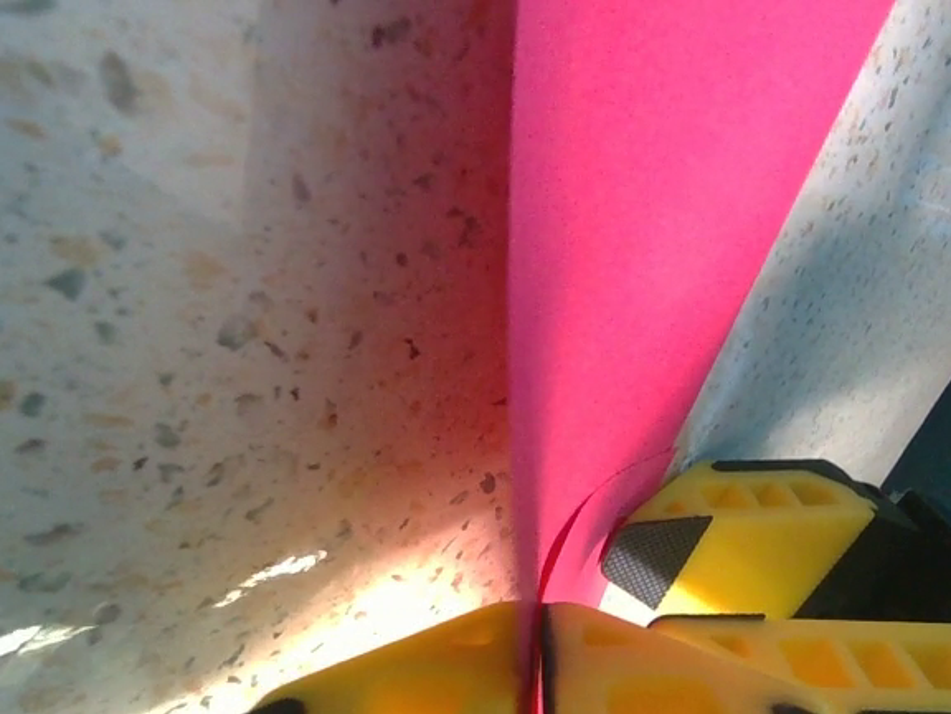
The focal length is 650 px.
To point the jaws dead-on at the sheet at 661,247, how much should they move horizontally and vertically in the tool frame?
19mm right, 47mm up.
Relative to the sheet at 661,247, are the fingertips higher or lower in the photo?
Lower.
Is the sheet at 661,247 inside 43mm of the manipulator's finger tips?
No.
